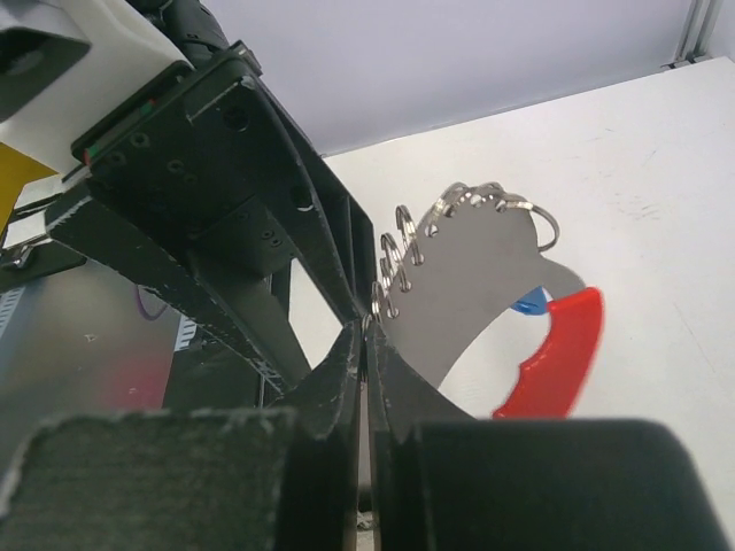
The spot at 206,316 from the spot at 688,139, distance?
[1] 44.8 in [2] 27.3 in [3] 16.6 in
2
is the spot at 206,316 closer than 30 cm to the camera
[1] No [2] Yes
2
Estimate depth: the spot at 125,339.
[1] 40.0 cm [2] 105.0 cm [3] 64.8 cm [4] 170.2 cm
3
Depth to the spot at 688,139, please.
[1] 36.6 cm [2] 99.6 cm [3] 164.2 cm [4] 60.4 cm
4
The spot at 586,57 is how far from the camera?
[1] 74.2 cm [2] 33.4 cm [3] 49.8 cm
1
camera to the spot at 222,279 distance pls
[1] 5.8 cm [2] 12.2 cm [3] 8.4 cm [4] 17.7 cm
4
